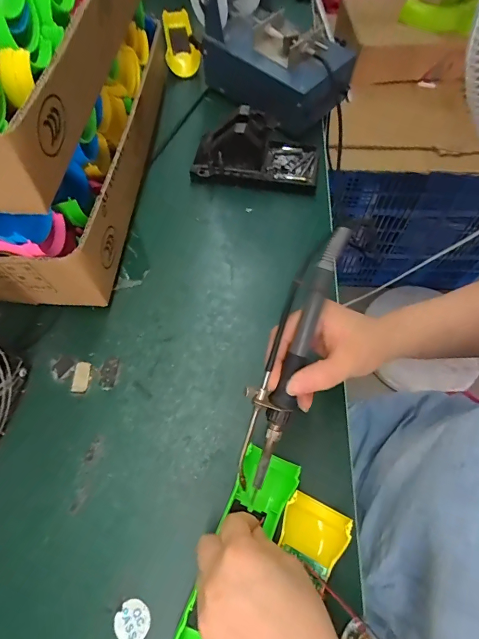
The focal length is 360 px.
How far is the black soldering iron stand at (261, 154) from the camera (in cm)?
44.6
